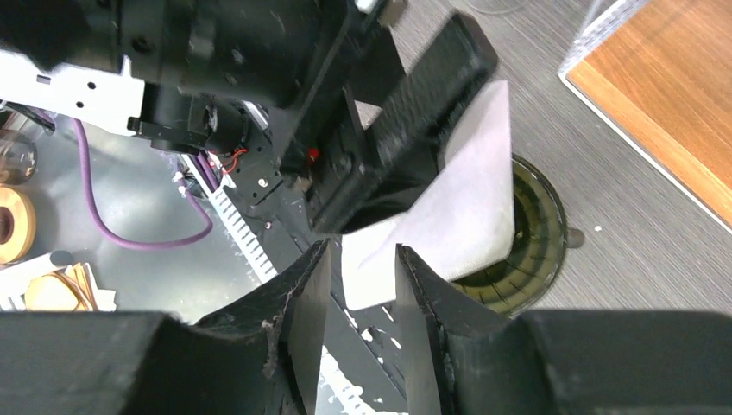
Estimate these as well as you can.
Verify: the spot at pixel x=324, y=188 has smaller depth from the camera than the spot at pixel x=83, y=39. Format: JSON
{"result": false}
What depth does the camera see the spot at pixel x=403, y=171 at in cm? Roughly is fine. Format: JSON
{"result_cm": 17}
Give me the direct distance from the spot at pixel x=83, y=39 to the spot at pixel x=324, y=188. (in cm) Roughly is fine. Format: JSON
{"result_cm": 9}
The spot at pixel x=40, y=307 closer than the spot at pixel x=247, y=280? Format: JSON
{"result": false}
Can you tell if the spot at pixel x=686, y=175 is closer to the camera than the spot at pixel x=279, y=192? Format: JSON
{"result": true}
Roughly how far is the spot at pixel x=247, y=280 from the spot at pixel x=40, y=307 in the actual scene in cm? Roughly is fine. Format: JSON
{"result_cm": 37}
